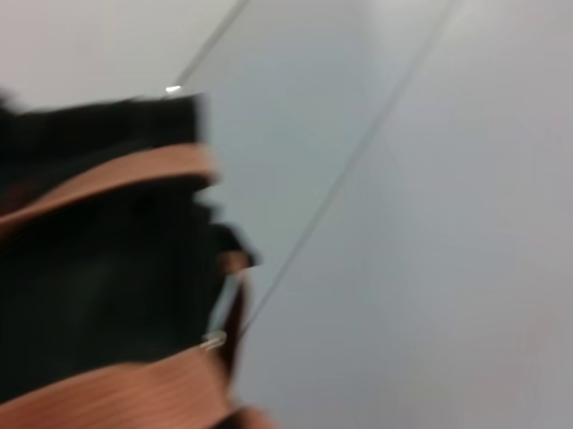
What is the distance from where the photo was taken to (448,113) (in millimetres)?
725

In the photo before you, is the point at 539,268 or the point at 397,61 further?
the point at 397,61

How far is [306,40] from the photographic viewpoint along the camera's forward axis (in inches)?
35.46

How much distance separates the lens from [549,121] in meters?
0.672

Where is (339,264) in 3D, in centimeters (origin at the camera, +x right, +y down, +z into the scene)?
(6.5, 6.6, 74.0)

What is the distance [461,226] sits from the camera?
681mm

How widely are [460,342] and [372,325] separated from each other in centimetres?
10.8

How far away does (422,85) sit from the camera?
750 mm

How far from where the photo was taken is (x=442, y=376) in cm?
64.2

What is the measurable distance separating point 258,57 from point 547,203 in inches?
20.74

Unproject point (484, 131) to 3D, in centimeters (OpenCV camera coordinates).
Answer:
(24.7, -10.8, 69.8)

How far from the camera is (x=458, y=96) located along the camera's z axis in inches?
28.54

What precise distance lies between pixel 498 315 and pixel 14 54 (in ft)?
2.344

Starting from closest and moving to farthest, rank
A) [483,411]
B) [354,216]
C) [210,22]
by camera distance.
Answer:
[483,411], [354,216], [210,22]

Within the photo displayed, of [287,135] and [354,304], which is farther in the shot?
[287,135]

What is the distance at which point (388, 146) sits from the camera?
0.749 meters

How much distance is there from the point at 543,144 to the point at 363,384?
0.368 m

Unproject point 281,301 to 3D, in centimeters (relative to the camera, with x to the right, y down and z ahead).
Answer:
(-1.5, 12.0, 75.7)

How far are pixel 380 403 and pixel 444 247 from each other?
208 mm

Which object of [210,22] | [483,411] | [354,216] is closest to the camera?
[483,411]

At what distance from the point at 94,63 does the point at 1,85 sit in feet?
0.456

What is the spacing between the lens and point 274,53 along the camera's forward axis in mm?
923
